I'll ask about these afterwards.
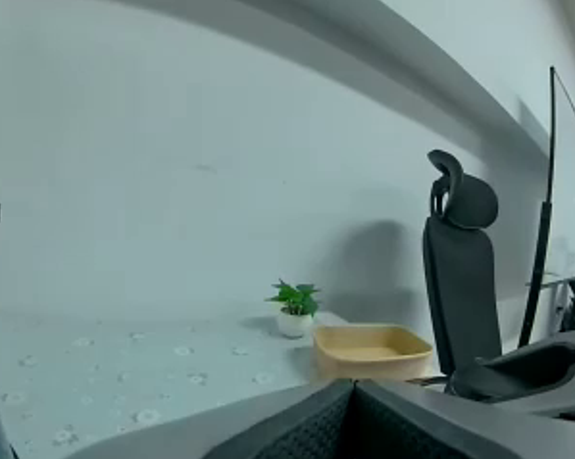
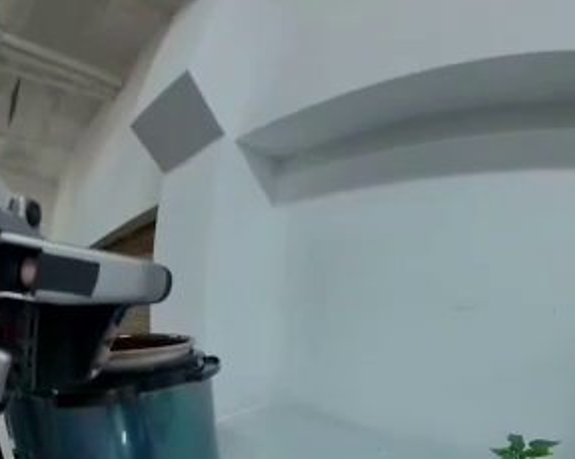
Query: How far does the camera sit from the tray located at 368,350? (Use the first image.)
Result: 0.435 metres.
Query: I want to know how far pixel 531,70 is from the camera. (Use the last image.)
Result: 0.415 metres.
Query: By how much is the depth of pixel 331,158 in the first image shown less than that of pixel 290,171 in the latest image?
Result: 0.250 metres.
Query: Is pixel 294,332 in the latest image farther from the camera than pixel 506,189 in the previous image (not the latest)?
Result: Nope.
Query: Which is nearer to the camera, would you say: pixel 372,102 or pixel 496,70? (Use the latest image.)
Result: Pixel 496,70.
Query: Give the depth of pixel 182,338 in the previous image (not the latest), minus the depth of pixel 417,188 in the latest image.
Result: -0.198 metres.
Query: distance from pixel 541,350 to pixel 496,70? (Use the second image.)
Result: 0.523 metres.
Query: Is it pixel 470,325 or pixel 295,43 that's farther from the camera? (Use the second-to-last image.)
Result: Pixel 295,43.
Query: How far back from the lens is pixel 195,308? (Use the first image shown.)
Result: 0.585 metres.
